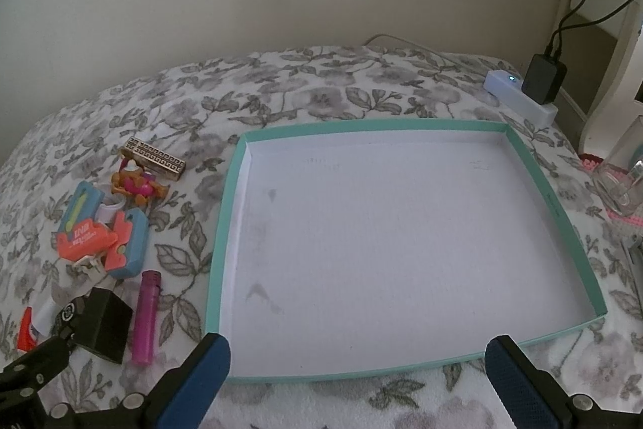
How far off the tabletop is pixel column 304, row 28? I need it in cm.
Its height is 3.0cm.
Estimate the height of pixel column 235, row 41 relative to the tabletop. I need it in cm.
It's 2.3cm up.
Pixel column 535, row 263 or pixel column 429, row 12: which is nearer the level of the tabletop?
It's pixel column 535, row 263.
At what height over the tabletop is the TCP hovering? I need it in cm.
I'd estimate 7.8cm.
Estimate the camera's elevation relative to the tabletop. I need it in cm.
The camera is at 20.7cm.
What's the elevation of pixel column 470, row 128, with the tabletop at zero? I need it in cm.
It's 2.0cm up.
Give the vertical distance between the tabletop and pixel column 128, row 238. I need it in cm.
Its height is 1.7cm.
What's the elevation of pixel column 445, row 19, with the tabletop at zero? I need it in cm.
It's 5.9cm up.
